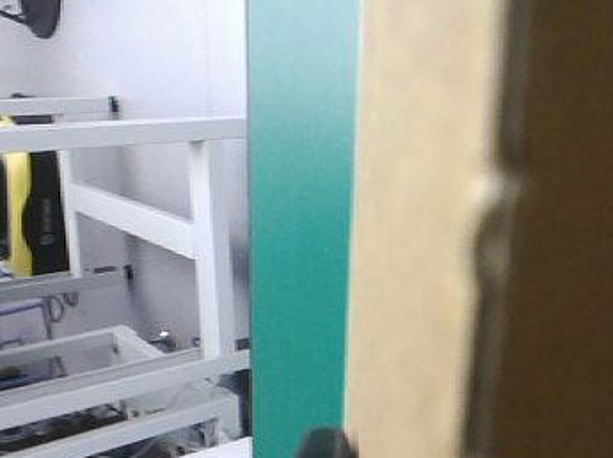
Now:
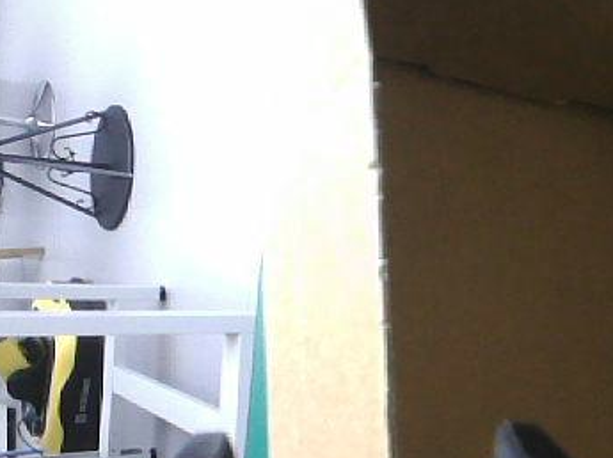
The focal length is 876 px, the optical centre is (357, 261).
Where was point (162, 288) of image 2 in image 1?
[112, 98]
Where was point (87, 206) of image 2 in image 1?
[16, 13]
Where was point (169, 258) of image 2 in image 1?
[114, 64]
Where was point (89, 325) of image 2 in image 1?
[39, 140]
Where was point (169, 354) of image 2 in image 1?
[130, 166]
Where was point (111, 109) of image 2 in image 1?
out of view
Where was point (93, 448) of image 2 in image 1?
[64, 268]
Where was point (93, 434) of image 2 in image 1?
[62, 254]
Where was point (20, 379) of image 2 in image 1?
out of view
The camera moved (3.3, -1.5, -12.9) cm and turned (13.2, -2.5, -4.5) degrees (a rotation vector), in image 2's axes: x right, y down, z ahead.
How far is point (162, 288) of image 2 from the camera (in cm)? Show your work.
In image 1: (112, 98)
Lens distortion: small
Without the rotation = (112, 98) rotated by (-13.2, 2.5, 4.5) degrees = (162, 286)
Disparity in y = 286 - 288 = -2 px, too small to triangulate
Depth by eye ≈ 281.3 cm
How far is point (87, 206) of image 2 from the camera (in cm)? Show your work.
In image 1: (16, 13)
Lens distortion: small
Without the rotation = (16, 13) rotated by (-13.2, 2.5, 4.5) degrees = (83, 200)
Disparity in y = 200 - 206 = -6 px, too small to triangulate
Depth by eye ≈ 343.4 cm
